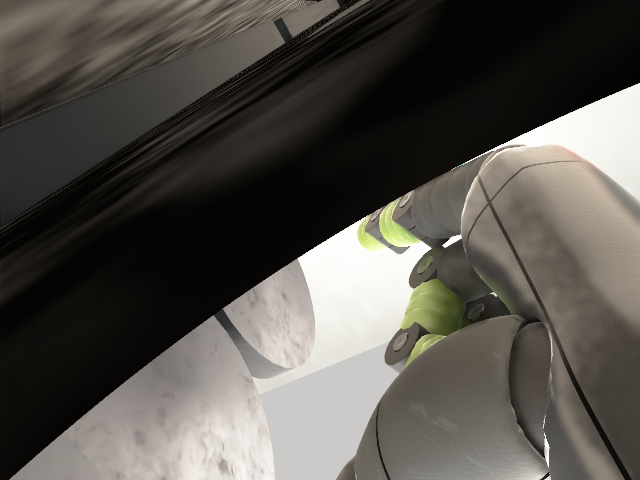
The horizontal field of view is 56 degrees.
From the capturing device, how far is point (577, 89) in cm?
2.0

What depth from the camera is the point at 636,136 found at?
17.230ft

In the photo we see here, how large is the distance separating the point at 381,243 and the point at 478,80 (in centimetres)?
18.4

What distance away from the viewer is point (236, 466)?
857 mm

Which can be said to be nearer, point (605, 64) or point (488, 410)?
point (605, 64)

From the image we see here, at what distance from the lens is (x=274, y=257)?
0.070 feet

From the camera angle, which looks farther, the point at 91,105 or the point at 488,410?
the point at 91,105

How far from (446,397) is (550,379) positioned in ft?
0.056

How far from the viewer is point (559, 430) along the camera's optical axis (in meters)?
0.082

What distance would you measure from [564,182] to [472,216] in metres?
0.020

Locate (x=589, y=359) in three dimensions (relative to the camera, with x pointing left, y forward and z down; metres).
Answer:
(-0.036, 0.082, 0.016)

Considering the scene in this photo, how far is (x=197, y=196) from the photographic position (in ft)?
0.144

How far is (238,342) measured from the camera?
1.055 metres

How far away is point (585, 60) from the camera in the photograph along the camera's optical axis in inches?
0.86

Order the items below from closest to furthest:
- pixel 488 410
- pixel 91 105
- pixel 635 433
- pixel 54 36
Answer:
1. pixel 635 433
2. pixel 488 410
3. pixel 54 36
4. pixel 91 105

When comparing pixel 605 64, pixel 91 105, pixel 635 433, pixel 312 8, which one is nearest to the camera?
pixel 605 64

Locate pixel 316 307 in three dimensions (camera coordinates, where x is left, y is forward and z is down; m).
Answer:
(0.037, 6.364, 0.710)

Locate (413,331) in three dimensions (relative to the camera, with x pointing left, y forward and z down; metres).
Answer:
(-0.026, 0.168, 0.025)

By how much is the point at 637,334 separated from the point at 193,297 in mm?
73

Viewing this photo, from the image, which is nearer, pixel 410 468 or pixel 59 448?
pixel 410 468

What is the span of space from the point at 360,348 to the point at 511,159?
649.7 cm

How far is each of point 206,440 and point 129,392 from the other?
13.5cm

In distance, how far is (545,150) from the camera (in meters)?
0.130
